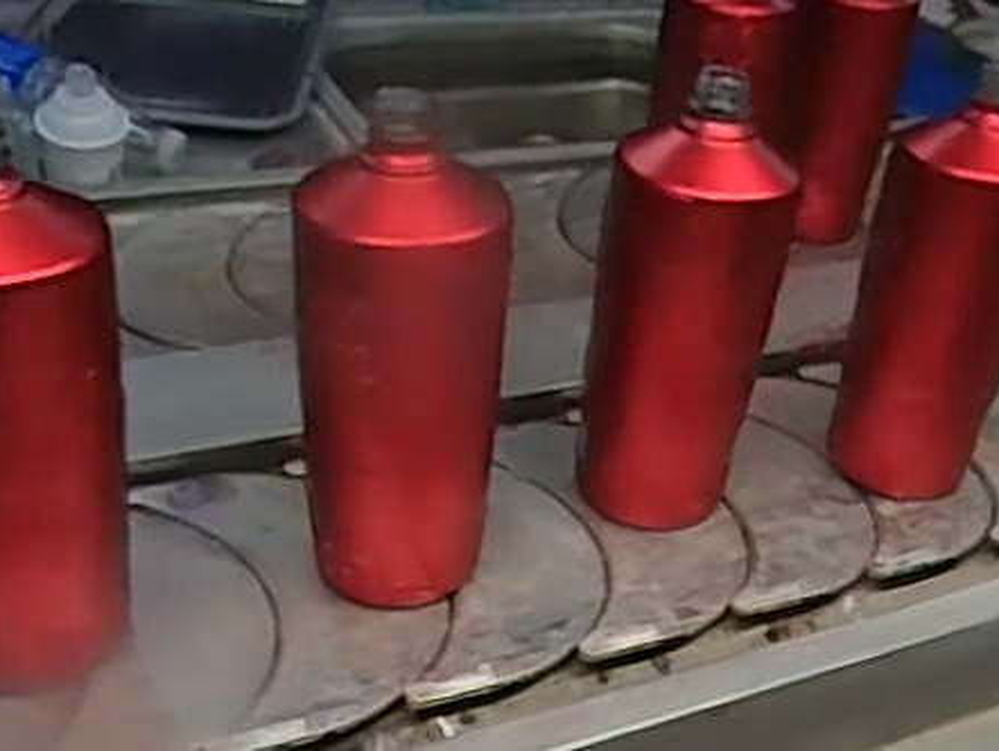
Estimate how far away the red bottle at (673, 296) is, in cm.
60.3
